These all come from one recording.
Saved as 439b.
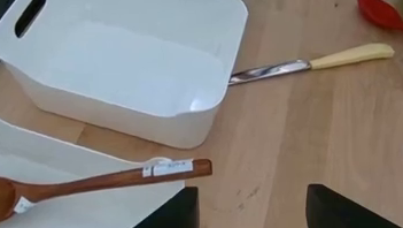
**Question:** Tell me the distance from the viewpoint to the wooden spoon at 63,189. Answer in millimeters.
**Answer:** 275 mm

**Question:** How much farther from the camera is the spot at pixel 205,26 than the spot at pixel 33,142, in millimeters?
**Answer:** 90 mm

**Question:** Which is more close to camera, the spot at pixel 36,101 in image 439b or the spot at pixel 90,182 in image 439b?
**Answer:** the spot at pixel 90,182 in image 439b

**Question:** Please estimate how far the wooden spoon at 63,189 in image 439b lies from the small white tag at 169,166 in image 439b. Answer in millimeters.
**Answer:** 87 mm

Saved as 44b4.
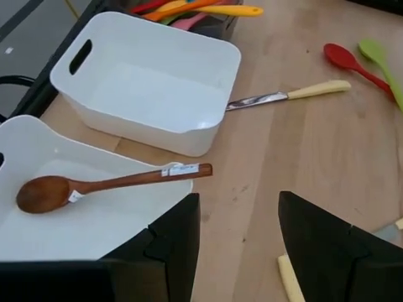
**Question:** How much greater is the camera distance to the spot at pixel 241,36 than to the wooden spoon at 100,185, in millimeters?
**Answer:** 192 mm

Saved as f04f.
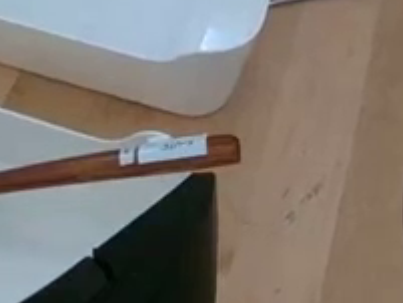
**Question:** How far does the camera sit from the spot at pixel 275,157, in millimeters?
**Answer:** 348 mm

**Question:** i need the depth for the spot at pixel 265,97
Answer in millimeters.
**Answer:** 363 mm

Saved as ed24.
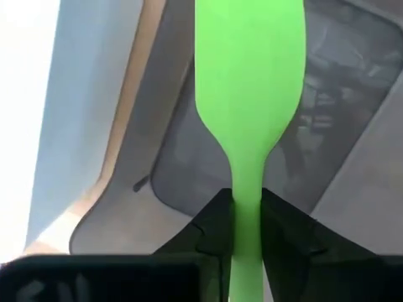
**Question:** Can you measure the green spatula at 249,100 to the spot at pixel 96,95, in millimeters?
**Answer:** 112 mm

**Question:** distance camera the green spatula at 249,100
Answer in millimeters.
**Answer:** 93 mm

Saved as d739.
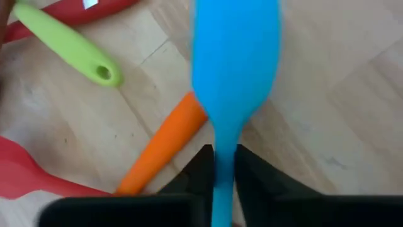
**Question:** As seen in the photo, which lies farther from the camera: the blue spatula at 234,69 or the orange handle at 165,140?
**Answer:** the orange handle

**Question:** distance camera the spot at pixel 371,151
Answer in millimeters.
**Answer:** 94 mm

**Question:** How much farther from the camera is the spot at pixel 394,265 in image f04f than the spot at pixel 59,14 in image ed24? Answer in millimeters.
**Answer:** 217 mm

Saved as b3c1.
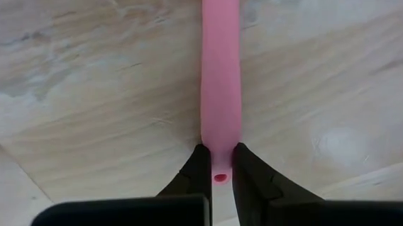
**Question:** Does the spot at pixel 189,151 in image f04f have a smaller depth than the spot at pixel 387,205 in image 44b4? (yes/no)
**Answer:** yes

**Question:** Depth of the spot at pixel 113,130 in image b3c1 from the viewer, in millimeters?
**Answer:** 103 mm

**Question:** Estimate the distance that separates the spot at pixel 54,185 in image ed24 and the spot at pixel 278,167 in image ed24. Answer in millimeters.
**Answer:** 146 mm

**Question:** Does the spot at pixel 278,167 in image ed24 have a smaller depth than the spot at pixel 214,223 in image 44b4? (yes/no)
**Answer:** yes

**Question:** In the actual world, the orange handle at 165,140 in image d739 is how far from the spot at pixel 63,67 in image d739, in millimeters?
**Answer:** 92 mm

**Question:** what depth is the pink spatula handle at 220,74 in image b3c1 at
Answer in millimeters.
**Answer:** 92 mm

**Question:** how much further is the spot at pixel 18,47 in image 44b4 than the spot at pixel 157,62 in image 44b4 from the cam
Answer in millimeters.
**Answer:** 1148 mm

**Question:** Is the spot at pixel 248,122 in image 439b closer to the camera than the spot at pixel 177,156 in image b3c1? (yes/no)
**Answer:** no

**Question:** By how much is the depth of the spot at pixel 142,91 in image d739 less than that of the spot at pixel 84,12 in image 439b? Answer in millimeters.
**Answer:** 287 mm

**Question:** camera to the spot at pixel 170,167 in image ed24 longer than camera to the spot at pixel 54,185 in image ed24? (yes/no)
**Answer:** yes

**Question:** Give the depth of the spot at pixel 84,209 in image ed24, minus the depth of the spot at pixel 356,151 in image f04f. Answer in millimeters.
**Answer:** -103 mm

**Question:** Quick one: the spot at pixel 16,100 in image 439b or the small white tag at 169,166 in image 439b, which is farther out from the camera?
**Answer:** the spot at pixel 16,100 in image 439b

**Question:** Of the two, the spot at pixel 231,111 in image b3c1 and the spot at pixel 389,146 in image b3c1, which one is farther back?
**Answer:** the spot at pixel 389,146 in image b3c1

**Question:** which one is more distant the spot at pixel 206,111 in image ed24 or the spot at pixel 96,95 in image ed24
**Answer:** the spot at pixel 96,95 in image ed24

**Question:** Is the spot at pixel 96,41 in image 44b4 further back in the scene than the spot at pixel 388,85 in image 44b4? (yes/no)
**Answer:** no

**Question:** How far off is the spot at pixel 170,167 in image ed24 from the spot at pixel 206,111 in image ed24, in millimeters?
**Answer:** 127 mm

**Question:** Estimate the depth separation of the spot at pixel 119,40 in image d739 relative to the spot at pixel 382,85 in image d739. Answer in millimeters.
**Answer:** 36 mm

